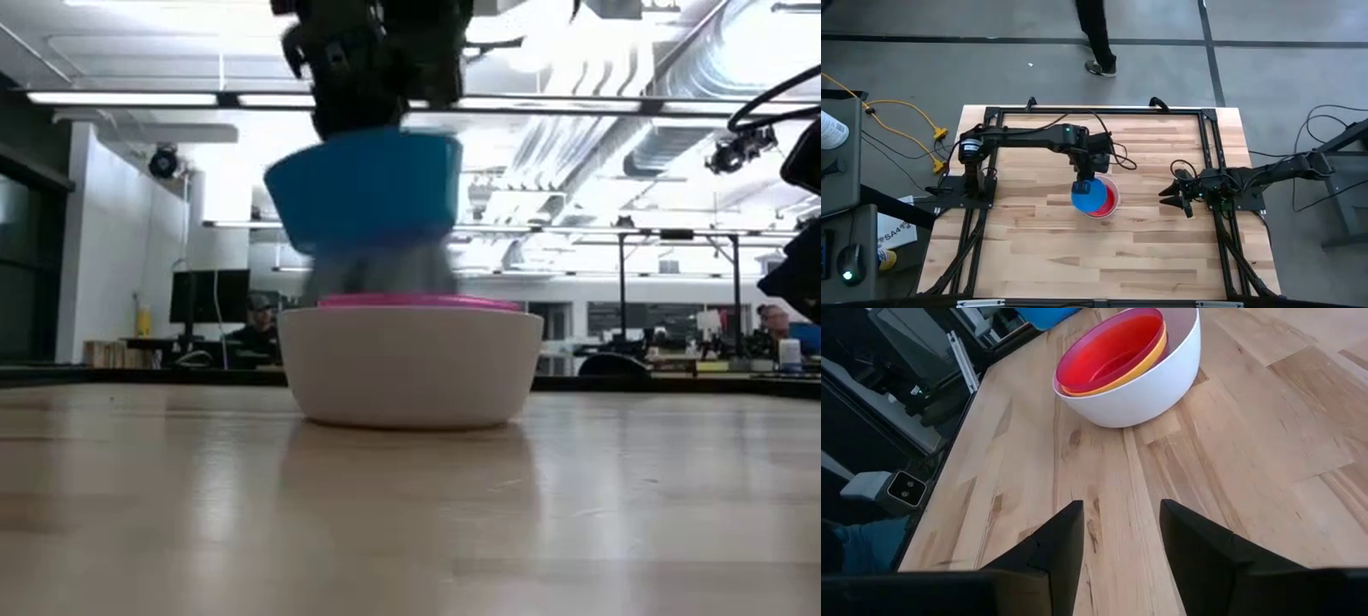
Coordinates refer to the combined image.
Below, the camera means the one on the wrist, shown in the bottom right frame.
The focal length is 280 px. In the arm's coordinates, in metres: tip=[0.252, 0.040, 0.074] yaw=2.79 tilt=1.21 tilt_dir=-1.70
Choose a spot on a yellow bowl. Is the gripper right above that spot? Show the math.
Yellow bowl: pixel (1122, 380)
Where the gripper would land: (1190, 590)
Error right in the picture ≈ -0.005 m
Error up in the picture ≈ 0.155 m
Picture right, in the arm's axes = (cos(yaw), sin(yaw)) = (cos(2.79), sin(2.79)) = (-0.939, 0.344)
Picture up, in the arm's axes = (-sin(yaw), cos(yaw)) = (-0.344, -0.939)
Move = error right × picture right + error up × picture up = -0.005 × (-0.939, 0.344) + 0.155 × (-0.344, -0.939) = (-0.049, -0.147) m
Goal = tip + move = (0.252, 0.040) + (-0.049, -0.147) = (0.203, -0.107) m
Distance to move = √((-0.049)² + (-0.147)²) = 0.155 m
Lined up (within 0.02 m)? 0.155 ≥ 0.02, so no
